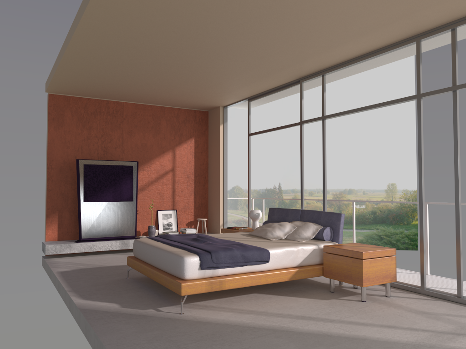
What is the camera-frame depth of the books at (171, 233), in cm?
866.3
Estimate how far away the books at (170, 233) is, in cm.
865.8
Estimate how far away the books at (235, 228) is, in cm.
721.1
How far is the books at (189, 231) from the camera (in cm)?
884.0
